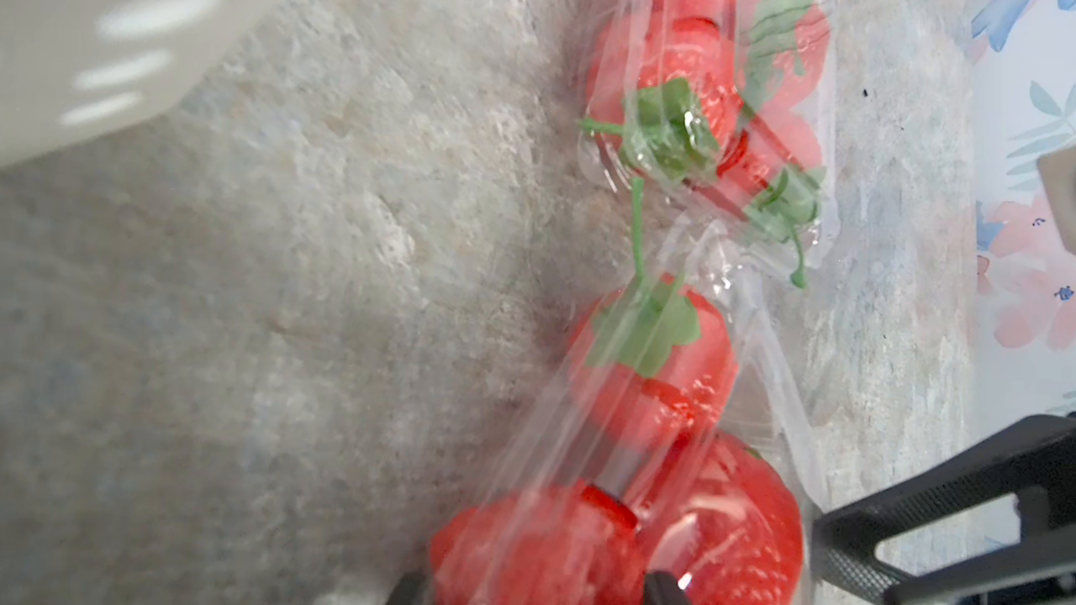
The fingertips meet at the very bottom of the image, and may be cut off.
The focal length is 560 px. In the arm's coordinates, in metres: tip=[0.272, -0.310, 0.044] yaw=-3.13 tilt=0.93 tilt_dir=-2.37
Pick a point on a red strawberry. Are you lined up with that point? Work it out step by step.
Red strawberry: at (654, 358)
Going straight down, the gripper lands at: (537, 594)
Offset right in the picture ≈ 0.035 m
Offset up in the picture ≈ 0.036 m
Picture right, in the arm's axes = (cos(yaw), sin(yaw)) = (cos(-3.13), sin(-3.13)) = (-1.000, -0.012)
Picture up, in the arm's axes = (-sin(yaw), cos(yaw)) = (0.012, -1.000)
Move = offset right · picture right + offset up · picture up = 0.035 · (-1.000, -0.012) + 0.036 · (0.012, -1.000) = (-0.035, -0.036) m
Target = tip + move = (0.272, -0.310) + (-0.035, -0.036) = (0.237, -0.346) m
Distance to move = √((-0.035)² + (-0.036)²) = 0.050 m
Lined up (within 0.02 m)? 0.050 ≥ 0.02, so no
